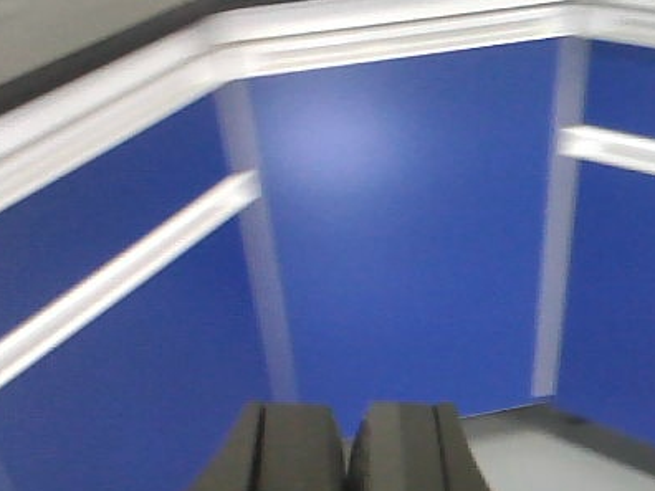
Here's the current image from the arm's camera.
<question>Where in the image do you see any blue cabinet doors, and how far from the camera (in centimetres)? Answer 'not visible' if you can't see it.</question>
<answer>(407, 207), 95.7 cm</answer>
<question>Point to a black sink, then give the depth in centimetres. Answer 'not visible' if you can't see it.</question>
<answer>not visible</answer>
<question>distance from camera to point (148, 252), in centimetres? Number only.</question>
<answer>82.9</answer>
